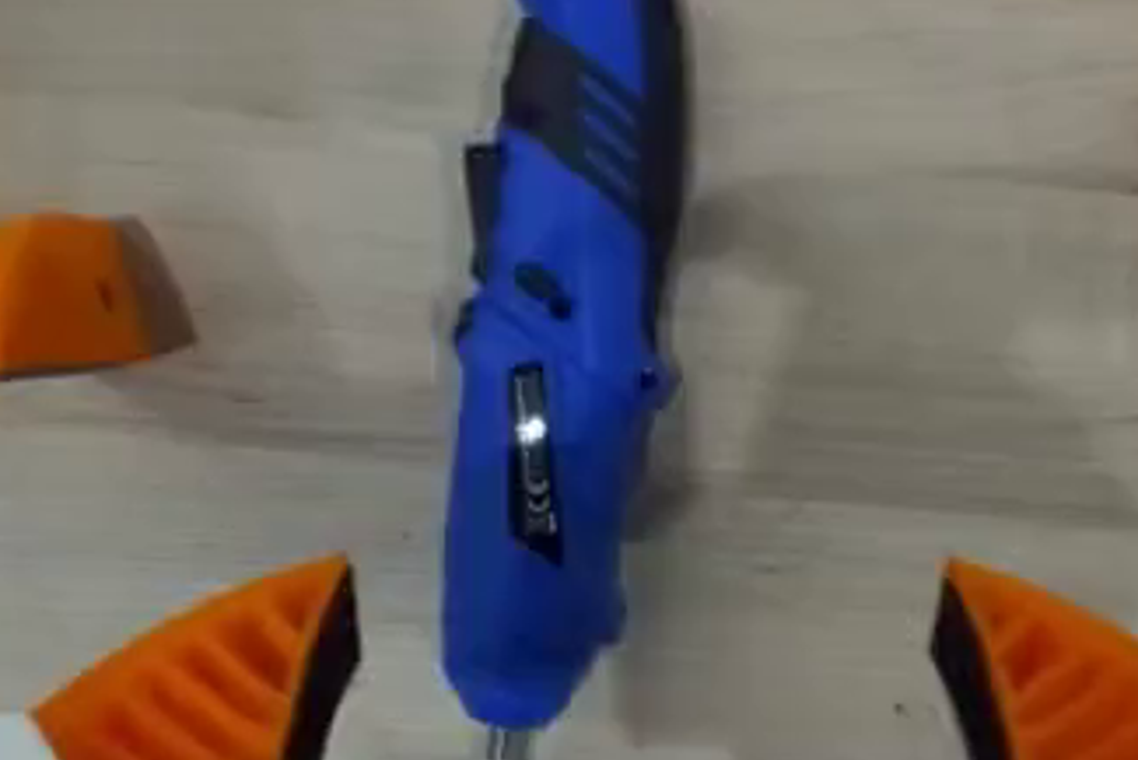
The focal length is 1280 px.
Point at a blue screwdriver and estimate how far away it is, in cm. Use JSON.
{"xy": [579, 166], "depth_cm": 31.5}
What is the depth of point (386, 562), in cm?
36.9
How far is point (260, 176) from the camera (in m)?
0.352
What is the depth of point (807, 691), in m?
0.374
